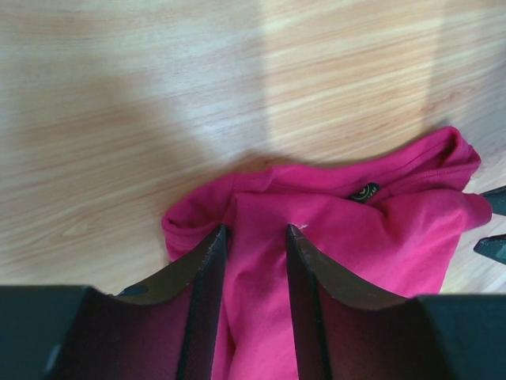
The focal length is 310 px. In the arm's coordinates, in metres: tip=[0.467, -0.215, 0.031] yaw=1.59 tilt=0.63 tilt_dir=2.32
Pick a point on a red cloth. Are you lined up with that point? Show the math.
Red cloth: at (261, 260)
Going straight down, the gripper lands at: (255, 234)
Error right in the picture ≈ 0.000 m
Error up in the picture ≈ -0.011 m
Picture right, in the arm's axes = (cos(yaw), sin(yaw)) = (cos(1.59), sin(1.59)) = (-0.019, 1.000)
Picture up, in the arm's axes = (-sin(yaw), cos(yaw)) = (-1.000, -0.019)
Move = error right · picture right + error up · picture up = 0.000 · (-0.019, 1.000) + (-0.011) · (-1.000, -0.019) = (0.011, 0.000) m
Target = tip + move = (0.467, -0.215) + (0.011, 0.000) = (0.478, -0.215) m
Length of the move = √(0.011² + 0.000²) = 0.011 m
Lined up (within 0.02 m)? 0.011 < 0.02, so yes
